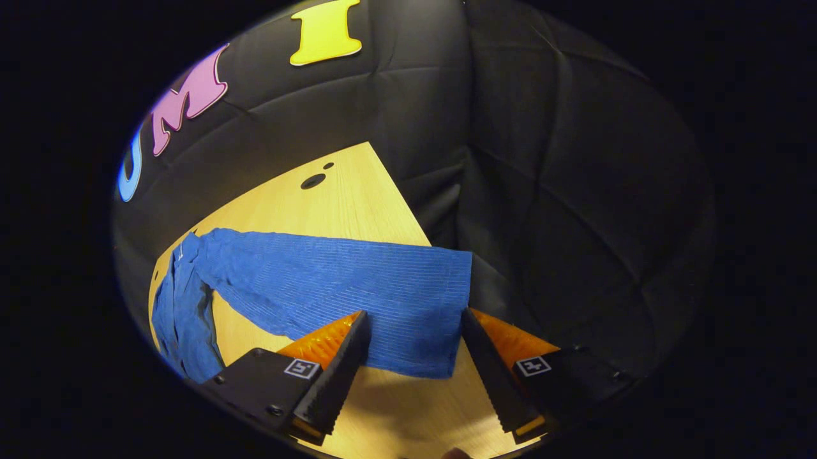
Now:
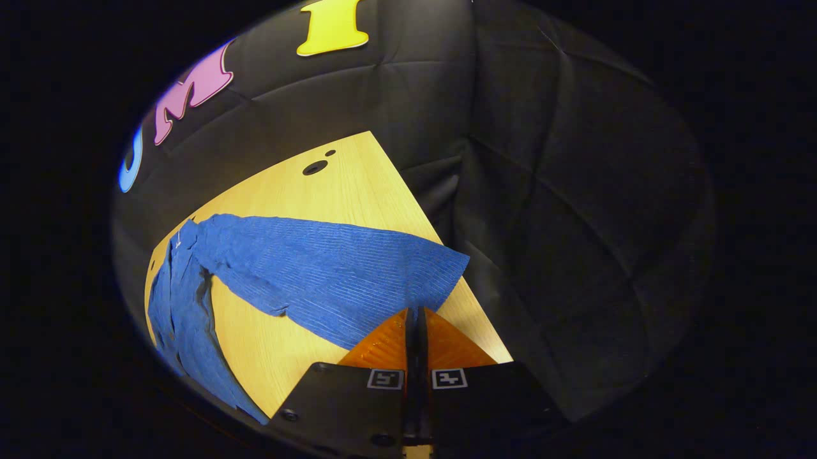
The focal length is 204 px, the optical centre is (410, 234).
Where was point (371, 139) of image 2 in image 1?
[369, 151]
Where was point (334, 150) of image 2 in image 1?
[332, 163]
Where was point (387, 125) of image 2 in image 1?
[386, 135]
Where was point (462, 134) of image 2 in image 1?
[462, 142]
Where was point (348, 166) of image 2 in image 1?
[345, 179]
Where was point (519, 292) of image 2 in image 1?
[526, 302]
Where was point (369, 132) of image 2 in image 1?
[367, 143]
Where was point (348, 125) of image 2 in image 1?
[346, 136]
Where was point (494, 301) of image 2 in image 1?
[500, 311]
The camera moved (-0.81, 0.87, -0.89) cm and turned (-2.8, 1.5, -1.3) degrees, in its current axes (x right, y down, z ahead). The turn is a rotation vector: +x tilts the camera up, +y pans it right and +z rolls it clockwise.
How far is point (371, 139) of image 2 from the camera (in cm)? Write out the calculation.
Same point in image 1: (369, 151)
Lens distortion: too large to triangulate
Depth by eye: about 40.1 cm
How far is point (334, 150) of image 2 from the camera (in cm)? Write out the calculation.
Same point in image 1: (332, 163)
Lens distortion: too large to triangulate
Depth by eye: about 38.9 cm
